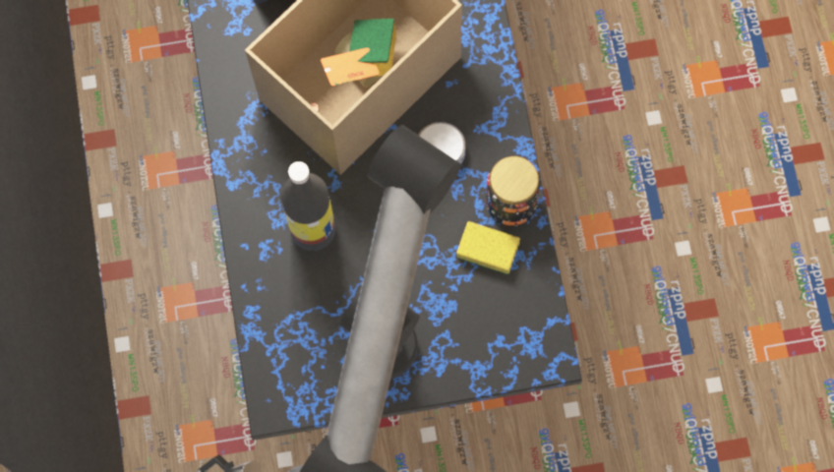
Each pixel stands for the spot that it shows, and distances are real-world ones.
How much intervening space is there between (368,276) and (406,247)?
66 mm

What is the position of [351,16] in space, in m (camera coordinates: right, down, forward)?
(-0.115, -0.388, 3.141)

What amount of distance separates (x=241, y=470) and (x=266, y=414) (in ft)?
1.614

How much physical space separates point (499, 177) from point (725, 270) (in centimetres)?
118.1

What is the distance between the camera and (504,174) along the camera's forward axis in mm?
2918

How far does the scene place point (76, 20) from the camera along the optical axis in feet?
13.633

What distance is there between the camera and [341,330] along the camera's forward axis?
117.17 inches

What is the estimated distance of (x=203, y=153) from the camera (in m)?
4.052

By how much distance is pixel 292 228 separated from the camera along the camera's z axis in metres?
2.932

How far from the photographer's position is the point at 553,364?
2953 millimetres

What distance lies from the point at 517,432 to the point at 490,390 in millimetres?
929

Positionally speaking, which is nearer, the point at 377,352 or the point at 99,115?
the point at 377,352

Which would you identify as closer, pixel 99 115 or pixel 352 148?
pixel 352 148

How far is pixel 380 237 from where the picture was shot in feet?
7.739

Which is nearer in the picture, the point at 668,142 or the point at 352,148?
the point at 352,148

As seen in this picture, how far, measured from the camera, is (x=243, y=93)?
3105mm

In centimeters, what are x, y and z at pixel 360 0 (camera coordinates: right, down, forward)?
(-9.9, -41.3, 312.5)
